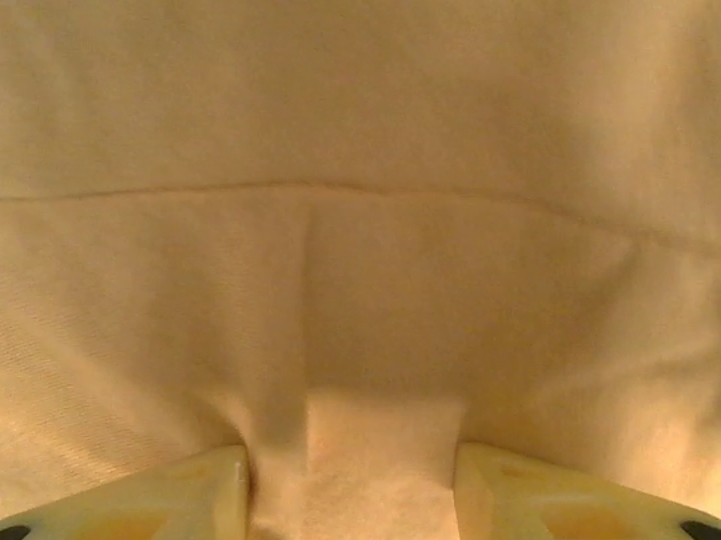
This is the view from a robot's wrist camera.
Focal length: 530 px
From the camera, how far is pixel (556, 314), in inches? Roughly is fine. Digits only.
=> 4
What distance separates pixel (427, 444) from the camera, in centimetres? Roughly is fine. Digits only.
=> 10
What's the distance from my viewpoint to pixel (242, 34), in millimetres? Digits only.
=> 76
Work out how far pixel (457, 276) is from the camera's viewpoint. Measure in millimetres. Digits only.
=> 90
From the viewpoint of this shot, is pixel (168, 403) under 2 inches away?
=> No
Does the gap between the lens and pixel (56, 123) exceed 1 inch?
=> Yes
